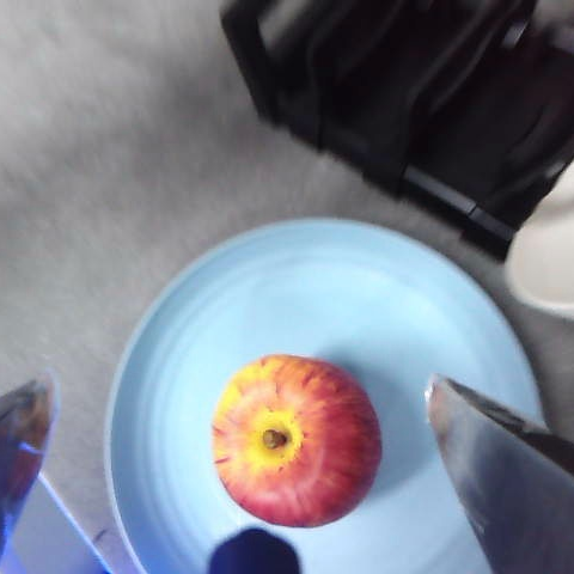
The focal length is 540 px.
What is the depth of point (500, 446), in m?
0.084
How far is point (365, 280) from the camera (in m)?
0.278
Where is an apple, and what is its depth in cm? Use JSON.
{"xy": [297, 439], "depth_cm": 20.1}
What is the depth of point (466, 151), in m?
0.283
